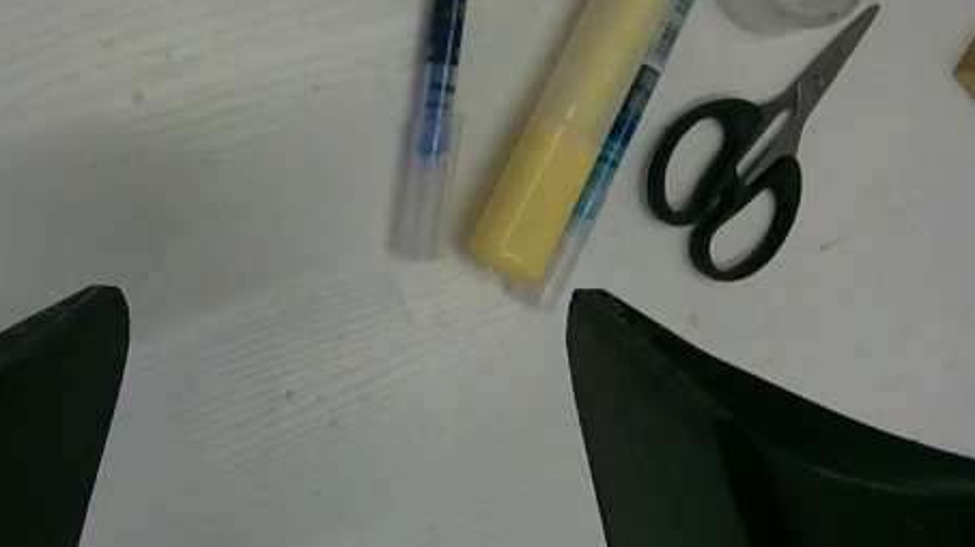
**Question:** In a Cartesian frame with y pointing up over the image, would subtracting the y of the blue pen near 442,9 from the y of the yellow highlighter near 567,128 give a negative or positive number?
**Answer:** negative

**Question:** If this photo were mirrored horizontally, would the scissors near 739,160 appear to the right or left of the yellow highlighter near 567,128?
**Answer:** left

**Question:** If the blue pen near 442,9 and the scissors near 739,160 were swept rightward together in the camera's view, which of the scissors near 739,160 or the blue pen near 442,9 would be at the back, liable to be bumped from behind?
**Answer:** the blue pen

